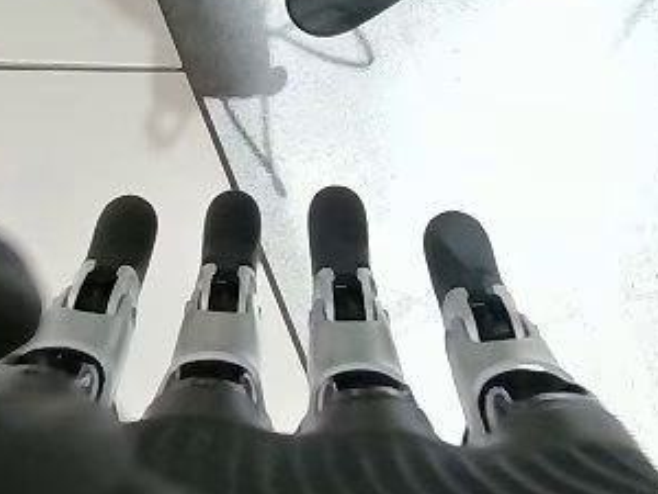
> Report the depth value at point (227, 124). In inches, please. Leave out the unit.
21.4
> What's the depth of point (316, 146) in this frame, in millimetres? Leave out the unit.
546
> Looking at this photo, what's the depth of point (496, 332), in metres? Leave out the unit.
0.102
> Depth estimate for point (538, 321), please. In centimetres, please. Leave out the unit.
57.0
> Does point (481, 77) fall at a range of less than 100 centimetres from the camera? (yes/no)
yes
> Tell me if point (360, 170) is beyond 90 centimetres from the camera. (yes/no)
no
